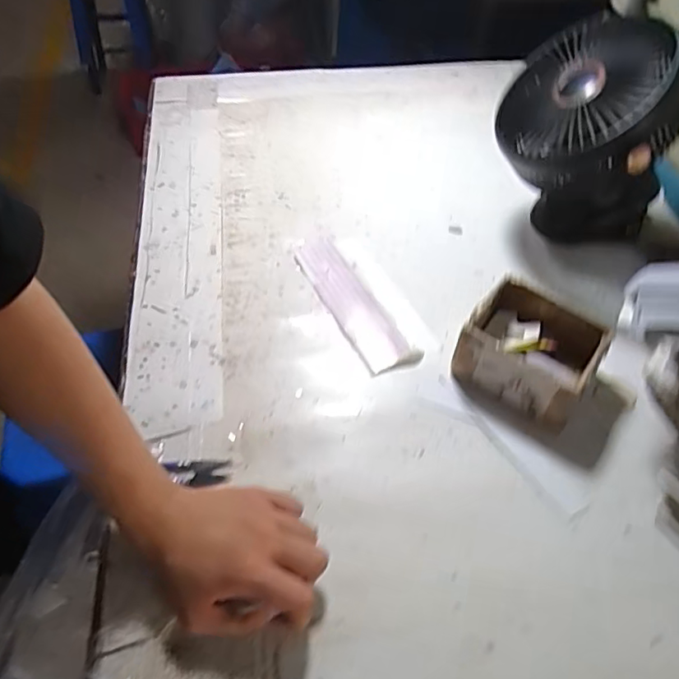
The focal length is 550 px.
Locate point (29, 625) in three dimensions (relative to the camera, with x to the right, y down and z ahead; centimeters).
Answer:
(-30.7, 28.4, 54.7)

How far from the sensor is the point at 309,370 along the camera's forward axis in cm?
57.5

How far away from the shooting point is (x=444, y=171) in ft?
2.68

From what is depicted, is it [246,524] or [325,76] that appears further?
[325,76]

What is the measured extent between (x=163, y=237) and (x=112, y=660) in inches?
19.24

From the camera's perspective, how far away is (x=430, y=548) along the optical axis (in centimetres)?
45.4

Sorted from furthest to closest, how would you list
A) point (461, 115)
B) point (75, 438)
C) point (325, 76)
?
1. point (325, 76)
2. point (461, 115)
3. point (75, 438)

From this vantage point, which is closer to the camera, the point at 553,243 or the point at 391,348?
the point at 391,348

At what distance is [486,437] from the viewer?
0.52m

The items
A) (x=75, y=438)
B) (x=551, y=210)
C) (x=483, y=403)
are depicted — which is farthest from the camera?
(x=551, y=210)

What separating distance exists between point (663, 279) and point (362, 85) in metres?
0.71

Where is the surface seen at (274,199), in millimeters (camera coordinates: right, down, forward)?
(-90, -195, 771)

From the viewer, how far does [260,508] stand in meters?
0.43

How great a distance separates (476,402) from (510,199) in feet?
1.08

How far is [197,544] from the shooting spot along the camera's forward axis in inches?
15.62

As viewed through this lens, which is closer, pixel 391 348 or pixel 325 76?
pixel 391 348

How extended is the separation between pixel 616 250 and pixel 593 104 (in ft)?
0.63

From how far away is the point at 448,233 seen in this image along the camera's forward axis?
73.4 cm

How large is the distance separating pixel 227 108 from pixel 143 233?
36.0 centimetres

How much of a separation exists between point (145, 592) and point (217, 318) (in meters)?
0.29

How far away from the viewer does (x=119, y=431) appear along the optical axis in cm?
40.0

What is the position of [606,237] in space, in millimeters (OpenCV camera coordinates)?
(346, -133, 717)

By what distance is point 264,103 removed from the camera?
0.97 m
